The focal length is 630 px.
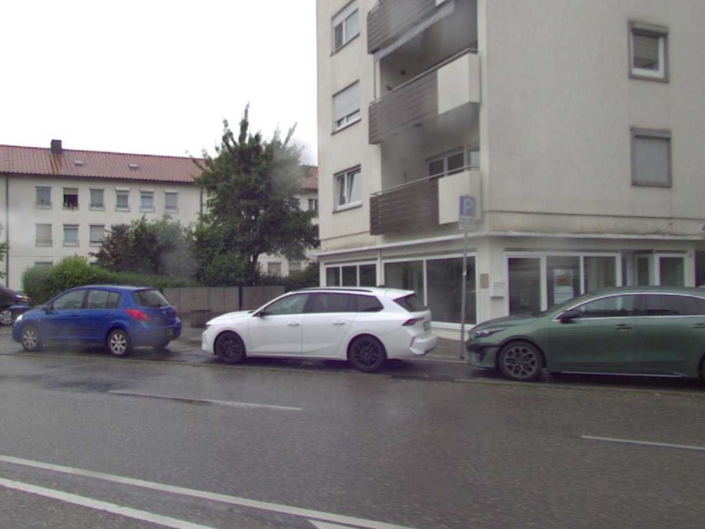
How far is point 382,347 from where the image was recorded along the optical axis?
11047mm

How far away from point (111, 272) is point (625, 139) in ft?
65.2

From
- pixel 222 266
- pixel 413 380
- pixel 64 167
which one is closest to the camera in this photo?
pixel 413 380

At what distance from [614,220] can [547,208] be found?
87.5 inches

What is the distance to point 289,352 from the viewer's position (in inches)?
454

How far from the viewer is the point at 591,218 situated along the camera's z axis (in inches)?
675

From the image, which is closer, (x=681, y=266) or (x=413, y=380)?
(x=413, y=380)

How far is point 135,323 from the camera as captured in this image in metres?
12.8

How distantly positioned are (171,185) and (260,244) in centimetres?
2042

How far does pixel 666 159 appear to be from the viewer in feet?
60.5

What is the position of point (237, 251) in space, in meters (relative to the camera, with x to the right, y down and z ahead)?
(-5.32, -0.59, 28.60)

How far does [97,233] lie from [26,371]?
117ft

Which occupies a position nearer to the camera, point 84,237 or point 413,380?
point 413,380

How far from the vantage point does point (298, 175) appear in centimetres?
2898

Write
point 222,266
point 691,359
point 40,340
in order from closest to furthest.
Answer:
point 691,359, point 40,340, point 222,266

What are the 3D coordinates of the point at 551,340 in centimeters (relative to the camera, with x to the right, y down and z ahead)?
(294, 112, 1018)

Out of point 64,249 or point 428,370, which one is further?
point 64,249

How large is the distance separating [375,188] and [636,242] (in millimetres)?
7159

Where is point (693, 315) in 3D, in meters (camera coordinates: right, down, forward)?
(4.71, 0.71, 9.80)

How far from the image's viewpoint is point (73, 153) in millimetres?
47103

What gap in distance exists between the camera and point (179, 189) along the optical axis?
47175 millimetres

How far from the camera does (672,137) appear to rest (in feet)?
60.9

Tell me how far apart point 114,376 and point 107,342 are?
2.42 ft
